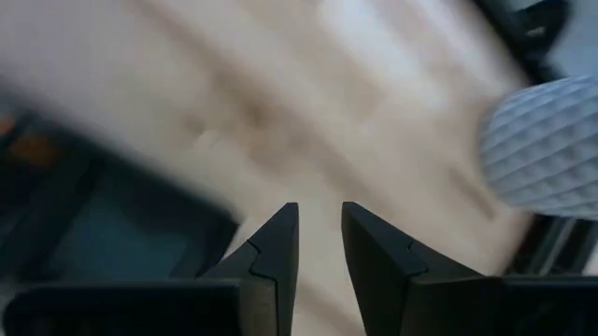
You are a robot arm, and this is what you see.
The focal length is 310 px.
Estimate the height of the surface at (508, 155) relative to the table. 3.6 centimeters
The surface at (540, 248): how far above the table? 1.6 centimeters
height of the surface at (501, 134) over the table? 2.9 centimeters
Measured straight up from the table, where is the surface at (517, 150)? 4.5 centimeters
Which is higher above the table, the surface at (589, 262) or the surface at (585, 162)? the surface at (585, 162)
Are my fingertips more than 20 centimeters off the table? no
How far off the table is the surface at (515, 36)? 1.7 centimeters
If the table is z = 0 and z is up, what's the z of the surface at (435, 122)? 0.0 centimeters
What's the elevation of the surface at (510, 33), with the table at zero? 1.5 centimeters
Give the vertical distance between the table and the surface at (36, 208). 0.0 centimeters
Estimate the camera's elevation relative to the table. 24.3 centimeters
